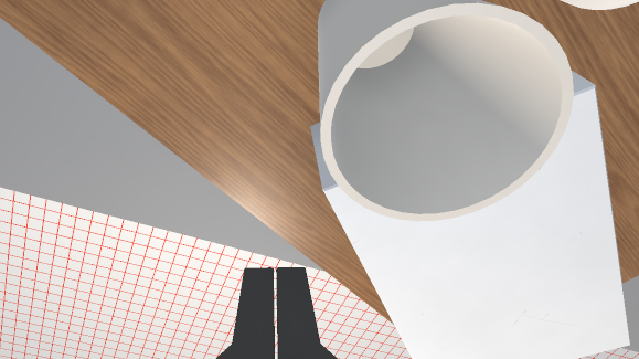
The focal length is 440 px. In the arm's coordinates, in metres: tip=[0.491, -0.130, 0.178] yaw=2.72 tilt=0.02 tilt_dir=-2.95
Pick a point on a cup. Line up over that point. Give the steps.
Cup: pixel (435, 97)
Going straight down, the gripper lands at: (269, 109)
Error right in the image ~ 0.069 m
Error up in the image ~ 0.028 m
Image right, in the arm's axes = (cos(yaw), sin(yaw)) = (cos(2.72), sin(2.72)) = (-0.912, 0.409)
Image up, in the arm's axes = (-sin(yaw), cos(yaw)) = (-0.409, -0.912)
Move = error right * image right + error up * image up = 0.069 * (-0.912, 0.409) + 0.028 * (-0.409, -0.912) = (-0.074, 0.003) m
New position = tip + move = (0.491, -0.130) + (-0.074, 0.003) = (0.417, -0.127) m
Distance to move = sqrt((-0.074)**2 + 0.003**2) = 0.074 m
Lined up before the move (within 0.02 m)? 0.074 >= 0.02, so no
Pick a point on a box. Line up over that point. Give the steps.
Box: pixel (502, 266)
Going straight down, the gripper lands at: (269, 109)
Error right in the image ~ 0.112 m
Error up in the image ~ -0.059 m
Image right, in the arm's axes = (cos(yaw), sin(yaw)) = (cos(2.72), sin(2.72)) = (-0.912, 0.409)
Image up, in the arm's axes = (-sin(yaw), cos(yaw)) = (-0.409, -0.912)
Move = error right * image right + error up * image up = 0.112 * (-0.912, 0.409) + (-0.059) * (-0.409, -0.912) = (-0.078, 0.100) m
New position = tip + move = (0.491, -0.130) + (-0.078, 0.100) = (0.413, -0.030) m
Distance to move = sqrt((-0.078)**2 + 0.100**2) = 0.127 m
Lined up before the move (within 0.02 m)? 0.127 >= 0.02, so no
